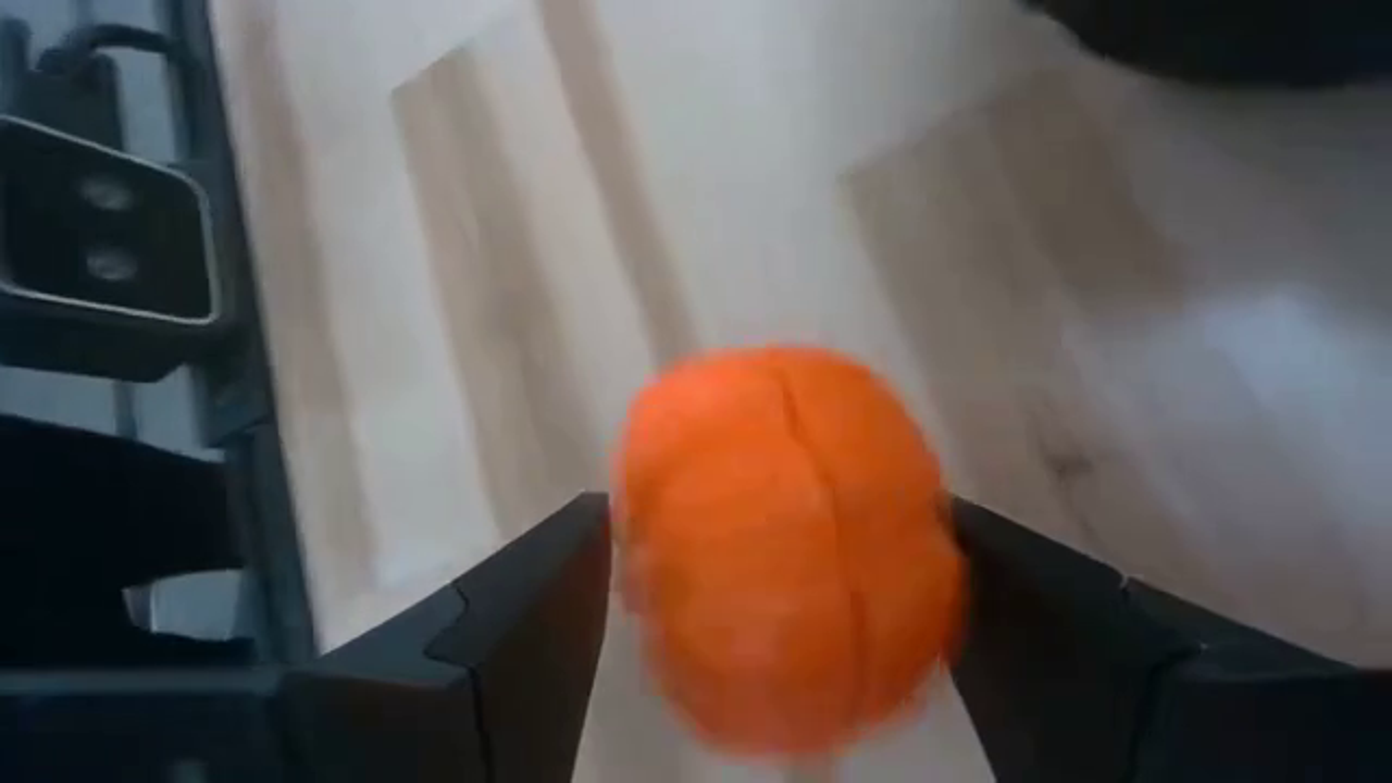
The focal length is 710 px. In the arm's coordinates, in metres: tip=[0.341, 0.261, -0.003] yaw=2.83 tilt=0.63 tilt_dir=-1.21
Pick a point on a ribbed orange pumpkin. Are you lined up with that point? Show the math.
Ribbed orange pumpkin: at (794, 568)
Going straight down, the gripper lands at: (766, 513)
Offset right in the picture ≈ 0.011 m
Offset up in the picture ≈ -0.005 m
Picture right, in the arm's axes = (cos(yaw), sin(yaw)) = (cos(2.83), sin(2.83)) = (-0.952, 0.307)
Picture up, in the arm's axes = (-sin(yaw), cos(yaw)) = (-0.307, -0.952)
Move = offset right * picture right + offset up * picture up = 0.011 * (-0.952, 0.307) + (-0.005) * (-0.307, -0.952) = (-0.009, 0.008) m
Target = tip + move = (0.341, 0.261) + (-0.009, 0.008) = (0.332, 0.269) m
Distance to move = sqrt((-0.009)^2 + 0.008^2) = 0.012 m
Lined up (within 0.02 m)? 0.012 < 0.02, so yes
